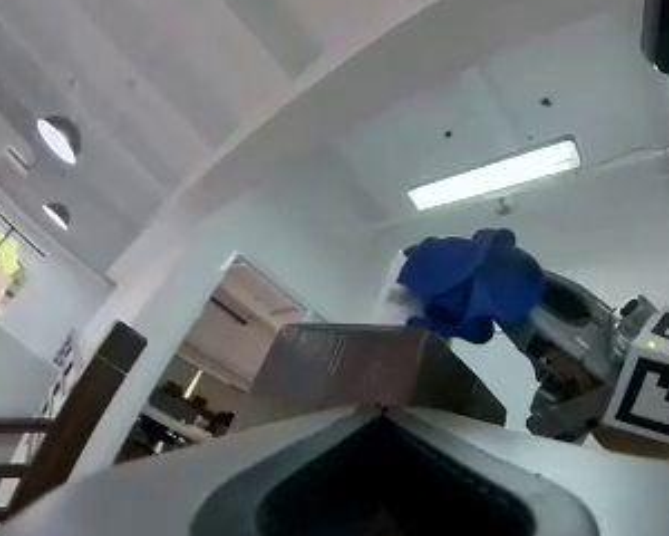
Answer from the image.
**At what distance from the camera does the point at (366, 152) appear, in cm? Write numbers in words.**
three hundred twenty-four centimetres

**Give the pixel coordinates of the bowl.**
not visible

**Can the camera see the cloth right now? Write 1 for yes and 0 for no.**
1

